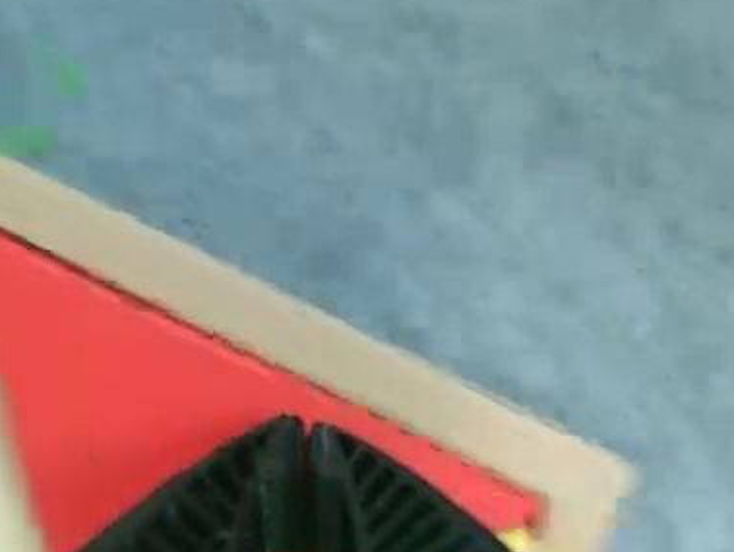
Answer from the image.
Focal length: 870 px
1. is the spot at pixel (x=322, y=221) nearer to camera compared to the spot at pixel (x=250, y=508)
no
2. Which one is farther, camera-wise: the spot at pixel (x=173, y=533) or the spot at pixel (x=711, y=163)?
the spot at pixel (x=711, y=163)
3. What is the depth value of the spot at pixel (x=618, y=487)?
125mm
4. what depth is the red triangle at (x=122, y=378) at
120mm
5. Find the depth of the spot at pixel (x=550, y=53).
137mm
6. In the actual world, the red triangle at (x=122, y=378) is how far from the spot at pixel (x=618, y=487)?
72mm
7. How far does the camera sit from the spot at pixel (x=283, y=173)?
132mm
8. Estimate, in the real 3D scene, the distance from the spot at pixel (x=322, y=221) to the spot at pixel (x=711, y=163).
62mm
